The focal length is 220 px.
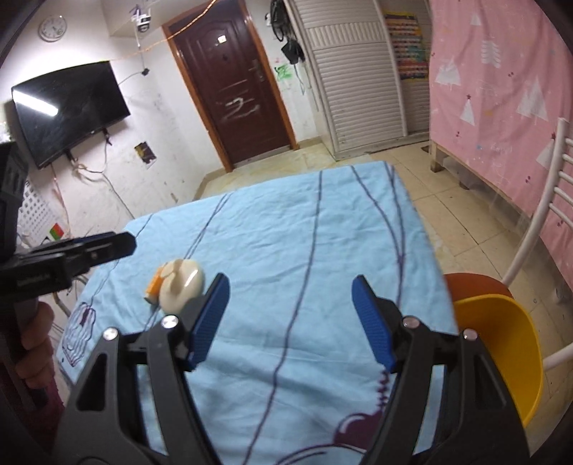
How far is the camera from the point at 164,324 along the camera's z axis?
0.068m

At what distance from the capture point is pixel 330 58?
1.346 metres

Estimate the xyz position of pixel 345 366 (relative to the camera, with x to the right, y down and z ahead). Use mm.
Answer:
(37, 96, 123)

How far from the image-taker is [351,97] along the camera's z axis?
61.72 inches

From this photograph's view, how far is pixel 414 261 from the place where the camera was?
167 mm

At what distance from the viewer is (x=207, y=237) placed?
0.944 feet

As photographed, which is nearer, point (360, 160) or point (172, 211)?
point (172, 211)

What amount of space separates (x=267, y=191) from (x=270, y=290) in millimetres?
164

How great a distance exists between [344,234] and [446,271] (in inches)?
38.19

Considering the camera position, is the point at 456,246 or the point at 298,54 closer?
the point at 456,246

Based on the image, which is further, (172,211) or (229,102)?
(229,102)

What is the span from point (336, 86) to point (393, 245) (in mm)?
1766

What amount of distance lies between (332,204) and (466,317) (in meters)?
0.264

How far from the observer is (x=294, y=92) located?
2.028m

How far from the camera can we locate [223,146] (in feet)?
7.799

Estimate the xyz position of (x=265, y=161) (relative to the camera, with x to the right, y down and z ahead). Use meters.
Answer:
(-0.286, -0.730, 2.434)

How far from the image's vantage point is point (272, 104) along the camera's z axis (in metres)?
2.129
